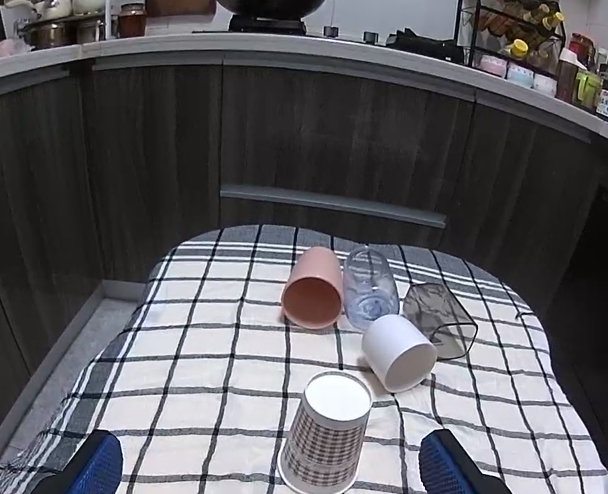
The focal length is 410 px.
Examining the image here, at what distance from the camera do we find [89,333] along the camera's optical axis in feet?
3.55

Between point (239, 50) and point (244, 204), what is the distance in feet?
1.31

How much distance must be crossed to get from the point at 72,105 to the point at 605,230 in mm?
1388

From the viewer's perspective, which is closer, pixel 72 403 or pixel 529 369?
pixel 72 403

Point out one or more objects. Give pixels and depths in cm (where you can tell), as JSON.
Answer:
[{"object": "clear cup", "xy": [368, 292]}, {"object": "white cup", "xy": [397, 351], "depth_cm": 39.0}, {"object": "grey cup", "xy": [437, 320], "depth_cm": 49.0}, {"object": "paper cup", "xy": [328, 436], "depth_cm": 26.6}, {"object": "pink cup", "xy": [311, 298], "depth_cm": 49.8}]

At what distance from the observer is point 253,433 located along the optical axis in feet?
1.13

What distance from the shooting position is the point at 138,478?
0.28 meters

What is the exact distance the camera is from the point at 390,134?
943 mm

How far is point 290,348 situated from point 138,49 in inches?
31.72

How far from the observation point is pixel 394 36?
1.11 meters

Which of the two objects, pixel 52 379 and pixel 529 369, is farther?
pixel 52 379

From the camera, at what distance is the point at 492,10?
106.3 cm

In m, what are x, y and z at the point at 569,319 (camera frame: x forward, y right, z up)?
(0.965, 0.756, -0.166)

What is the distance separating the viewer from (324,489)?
29.0 centimetres

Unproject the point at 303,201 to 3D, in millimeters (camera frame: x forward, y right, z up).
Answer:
(1038, -1, 115)

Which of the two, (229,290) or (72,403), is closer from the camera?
(72,403)

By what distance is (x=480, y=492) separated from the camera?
74 mm

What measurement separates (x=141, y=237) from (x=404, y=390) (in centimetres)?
92.7
